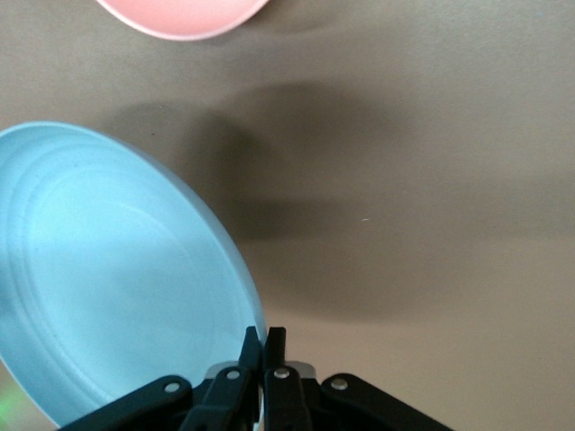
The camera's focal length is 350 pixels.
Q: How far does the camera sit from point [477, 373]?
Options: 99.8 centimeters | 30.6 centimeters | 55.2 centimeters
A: 30.6 centimeters
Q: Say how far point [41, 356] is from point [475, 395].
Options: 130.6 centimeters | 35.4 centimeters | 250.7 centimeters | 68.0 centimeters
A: 35.4 centimeters
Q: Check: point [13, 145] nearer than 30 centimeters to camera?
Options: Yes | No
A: Yes
